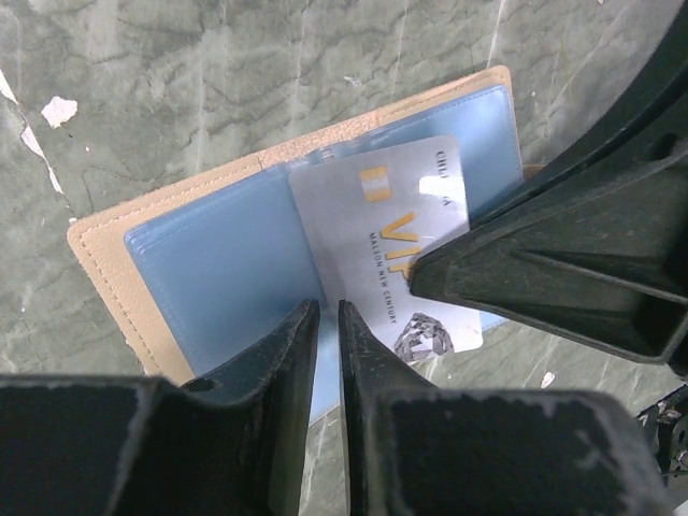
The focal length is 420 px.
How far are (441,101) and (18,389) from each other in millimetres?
148

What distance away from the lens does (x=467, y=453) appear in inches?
1.37

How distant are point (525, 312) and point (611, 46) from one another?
12.9 cm

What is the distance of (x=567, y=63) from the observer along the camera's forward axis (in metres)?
0.172

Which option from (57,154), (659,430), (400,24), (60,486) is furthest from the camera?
(659,430)

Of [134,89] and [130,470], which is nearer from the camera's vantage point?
[130,470]

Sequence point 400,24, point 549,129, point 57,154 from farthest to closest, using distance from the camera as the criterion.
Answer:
1. point 549,129
2. point 400,24
3. point 57,154

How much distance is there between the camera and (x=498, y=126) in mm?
151

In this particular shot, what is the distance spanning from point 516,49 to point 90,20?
5.67 inches

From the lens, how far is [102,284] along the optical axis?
0.126 m

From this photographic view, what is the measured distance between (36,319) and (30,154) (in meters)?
0.048

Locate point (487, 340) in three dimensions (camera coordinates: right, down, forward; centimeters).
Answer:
(6.9, 3.8, 20.0)

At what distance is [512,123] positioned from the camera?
153 mm

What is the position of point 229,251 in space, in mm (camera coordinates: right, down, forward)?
(-37, -3, 136)

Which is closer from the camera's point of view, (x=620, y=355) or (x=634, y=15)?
(x=620, y=355)

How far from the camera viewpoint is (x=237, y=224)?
0.134 m

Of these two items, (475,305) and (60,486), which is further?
(475,305)

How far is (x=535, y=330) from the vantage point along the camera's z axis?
21.2cm

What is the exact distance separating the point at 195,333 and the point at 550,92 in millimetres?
169

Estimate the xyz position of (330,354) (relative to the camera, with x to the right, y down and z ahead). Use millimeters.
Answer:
(-5, 36, 163)

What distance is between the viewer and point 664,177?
112mm

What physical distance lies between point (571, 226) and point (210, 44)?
4.67 inches

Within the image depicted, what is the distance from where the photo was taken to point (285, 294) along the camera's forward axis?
0.147m
